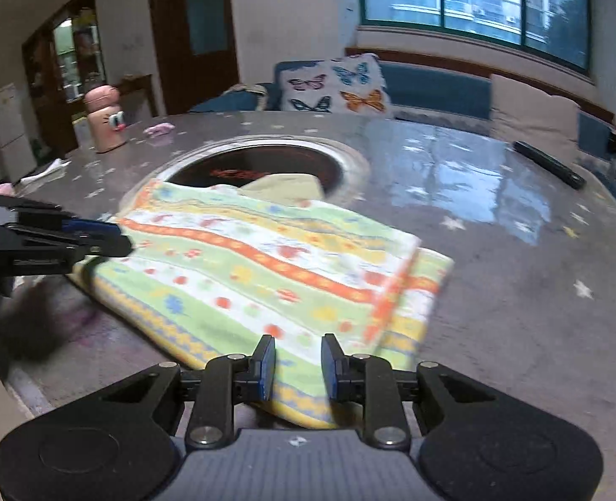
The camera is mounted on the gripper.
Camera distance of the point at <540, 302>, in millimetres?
193 millimetres
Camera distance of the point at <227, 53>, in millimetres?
2131 millimetres
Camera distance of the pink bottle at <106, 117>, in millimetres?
532 millimetres
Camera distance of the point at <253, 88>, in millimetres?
1734 millimetres
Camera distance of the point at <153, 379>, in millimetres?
75 millimetres
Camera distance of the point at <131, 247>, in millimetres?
232 millimetres
